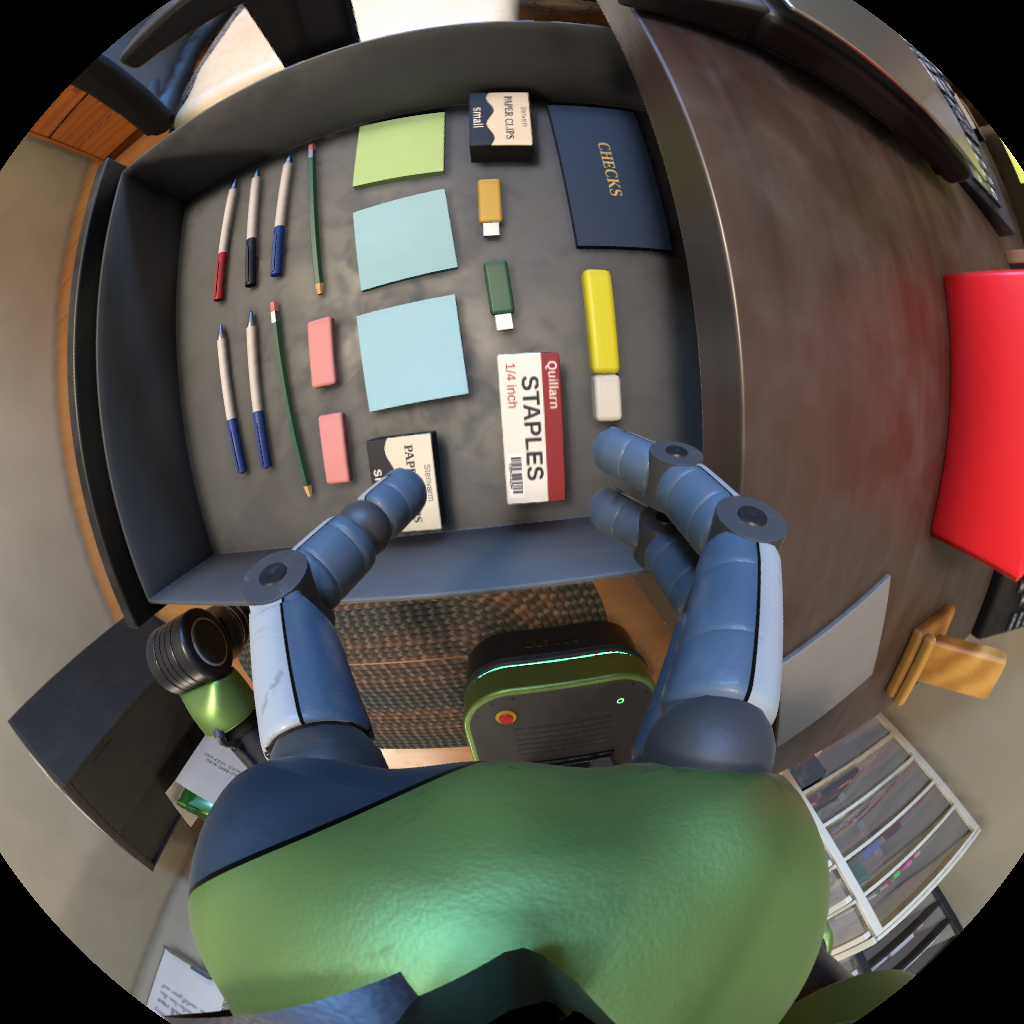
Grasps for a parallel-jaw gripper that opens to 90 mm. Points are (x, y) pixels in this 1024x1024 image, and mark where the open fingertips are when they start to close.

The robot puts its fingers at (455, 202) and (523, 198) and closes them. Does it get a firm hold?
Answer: Yes

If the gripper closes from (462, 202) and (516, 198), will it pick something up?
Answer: Yes

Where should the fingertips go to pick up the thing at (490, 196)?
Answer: [[463, 212], [517, 208]]

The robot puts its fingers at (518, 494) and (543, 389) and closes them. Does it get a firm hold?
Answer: No

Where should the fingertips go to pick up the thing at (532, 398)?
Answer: [[486, 430], [572, 424]]

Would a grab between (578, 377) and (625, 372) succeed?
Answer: Yes

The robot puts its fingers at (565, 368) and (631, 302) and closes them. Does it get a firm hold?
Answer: No

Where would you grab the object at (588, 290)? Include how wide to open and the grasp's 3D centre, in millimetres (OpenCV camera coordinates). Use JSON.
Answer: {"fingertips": [[572, 344], [626, 345]], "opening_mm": 43, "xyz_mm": [66, -125, 253]}

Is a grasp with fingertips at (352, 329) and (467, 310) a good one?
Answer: Yes

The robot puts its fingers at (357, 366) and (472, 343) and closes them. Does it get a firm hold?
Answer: Yes

